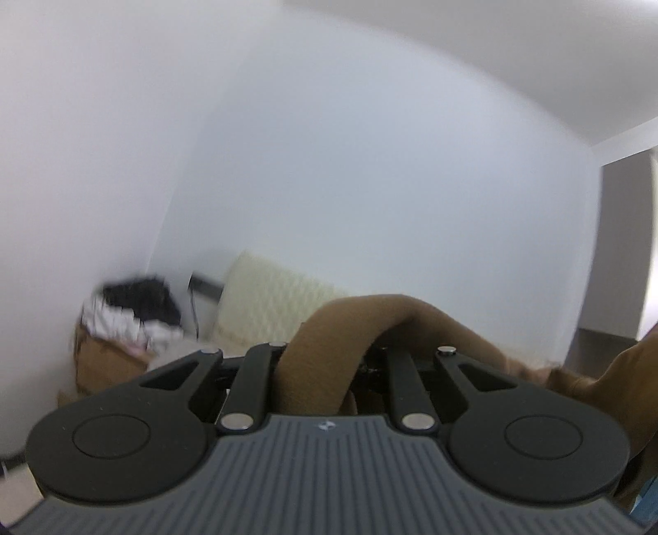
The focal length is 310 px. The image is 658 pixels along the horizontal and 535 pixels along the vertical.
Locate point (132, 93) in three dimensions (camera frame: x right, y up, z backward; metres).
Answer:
(-0.809, 0.683, -0.950)

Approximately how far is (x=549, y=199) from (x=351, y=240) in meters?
1.232

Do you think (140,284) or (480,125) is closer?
(140,284)

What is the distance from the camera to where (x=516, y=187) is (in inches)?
59.50

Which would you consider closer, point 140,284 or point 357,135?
point 140,284

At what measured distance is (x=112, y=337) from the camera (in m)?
1.020

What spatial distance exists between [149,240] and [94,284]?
1.371 ft

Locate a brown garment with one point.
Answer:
[329,329]

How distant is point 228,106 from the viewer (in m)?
1.544

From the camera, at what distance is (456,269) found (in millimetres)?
1498

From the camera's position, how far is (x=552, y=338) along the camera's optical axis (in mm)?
1480

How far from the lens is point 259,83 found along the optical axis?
5.075 feet

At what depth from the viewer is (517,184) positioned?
4.960ft

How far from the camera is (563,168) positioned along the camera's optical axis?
1.513m

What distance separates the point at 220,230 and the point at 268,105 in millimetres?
726

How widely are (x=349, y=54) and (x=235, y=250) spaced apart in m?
1.300

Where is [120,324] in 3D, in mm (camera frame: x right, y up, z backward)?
(-856, -260, -1048)
